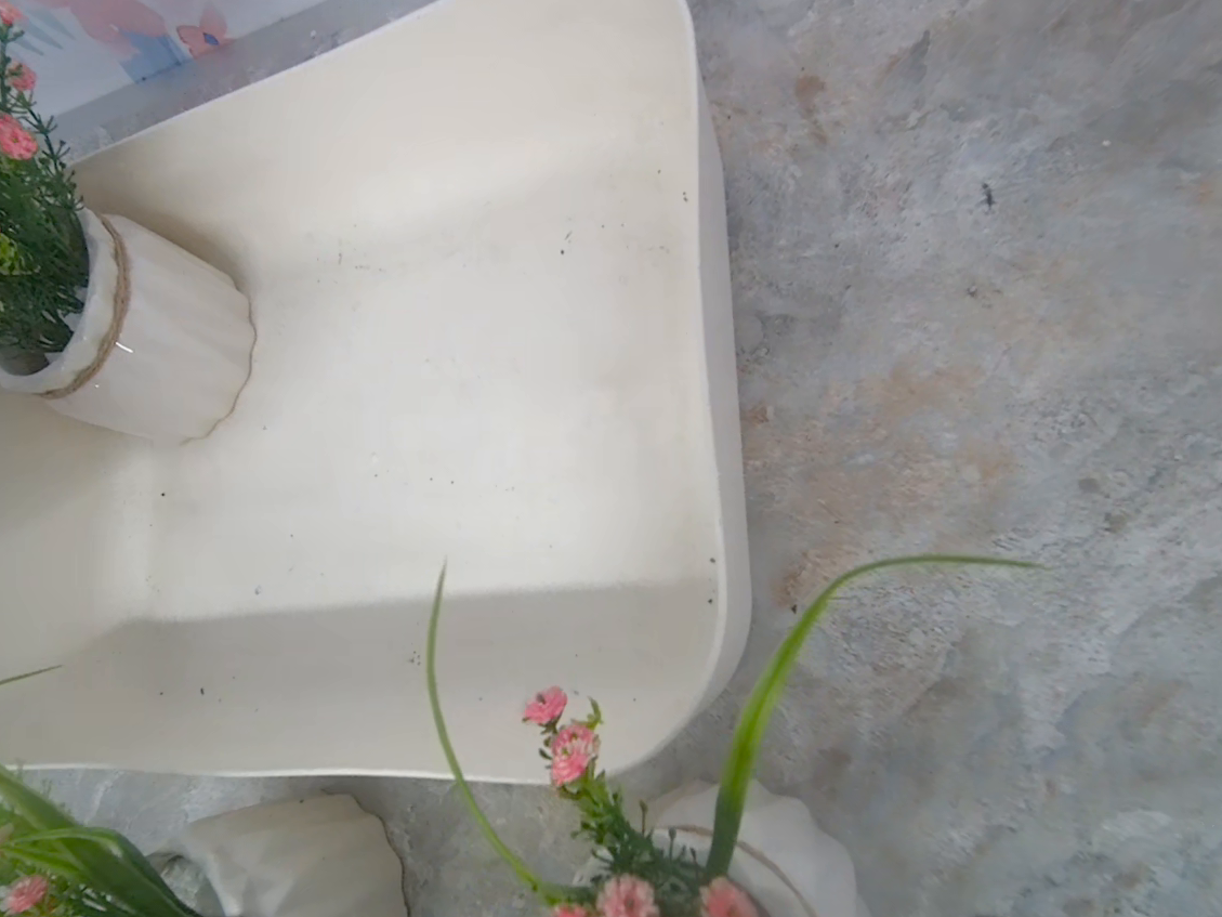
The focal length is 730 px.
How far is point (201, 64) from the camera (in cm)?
41.9
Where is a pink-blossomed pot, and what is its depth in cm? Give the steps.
Position in the image: (147, 374)
Edge pixels: (87, 421), (183, 249)
Size in the image = √((183 − 87)² + (421 − 249)²) = 197 px
True size ≈ 8.6 cm
Distance = focal length × true size / size in the image = 730 × 8.6 / 197 = 31.9 cm
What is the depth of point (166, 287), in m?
0.331
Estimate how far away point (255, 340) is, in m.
0.381
